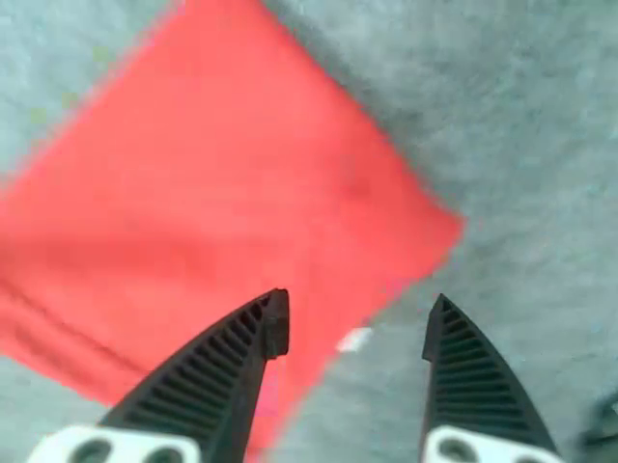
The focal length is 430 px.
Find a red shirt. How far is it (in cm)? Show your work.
Pixel: (202, 211)
Edge pixels: (66, 385), (350, 98)
Span in pixels = √((350 - 66)² + (385 - 98)²) = 404 px
Physical span ≈ 19.7 cm
Distance from the camera = focal length × physical span / span in pixels = 430 × 19.7 / 404 = 21.0 cm
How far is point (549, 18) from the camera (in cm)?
18.0
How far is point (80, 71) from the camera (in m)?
0.19
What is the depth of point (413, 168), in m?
0.20
